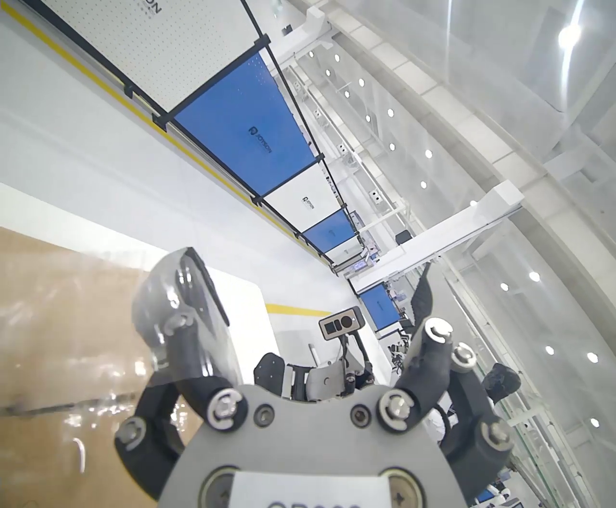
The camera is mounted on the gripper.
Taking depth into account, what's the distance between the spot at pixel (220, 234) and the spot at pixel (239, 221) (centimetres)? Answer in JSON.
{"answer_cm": 54.4}
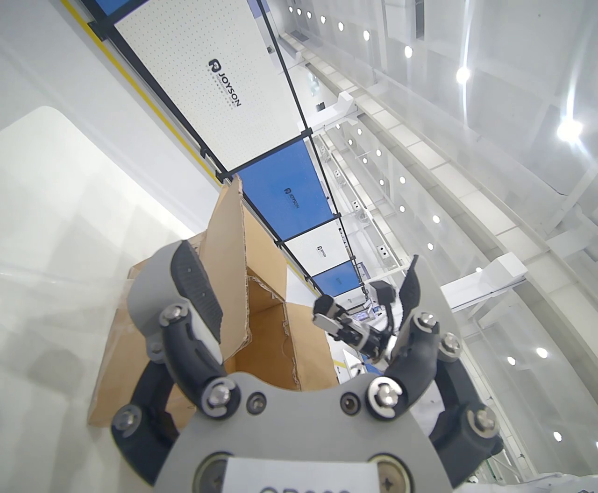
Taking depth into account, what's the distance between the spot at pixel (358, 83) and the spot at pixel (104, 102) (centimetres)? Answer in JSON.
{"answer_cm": 1229.3}
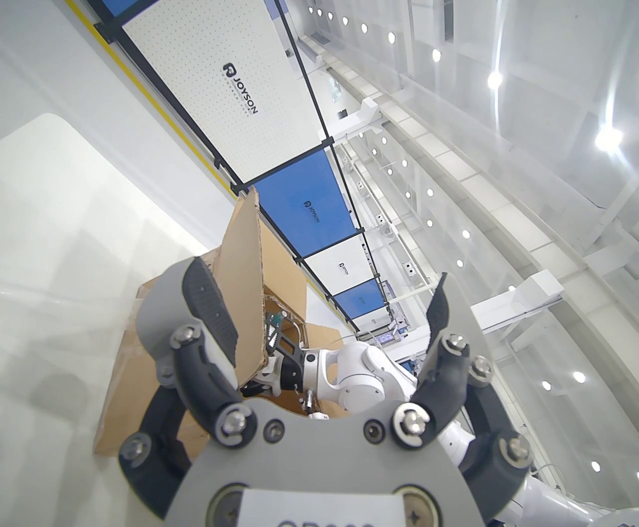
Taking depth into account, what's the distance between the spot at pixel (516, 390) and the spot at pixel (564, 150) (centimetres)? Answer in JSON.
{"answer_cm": 751.7}
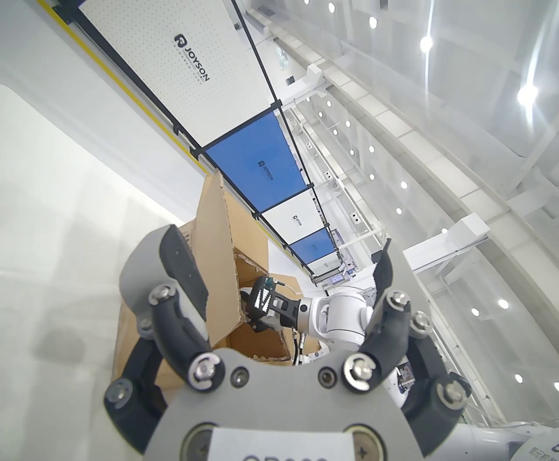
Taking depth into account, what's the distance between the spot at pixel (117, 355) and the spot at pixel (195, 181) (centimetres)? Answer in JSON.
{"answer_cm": 213.0}
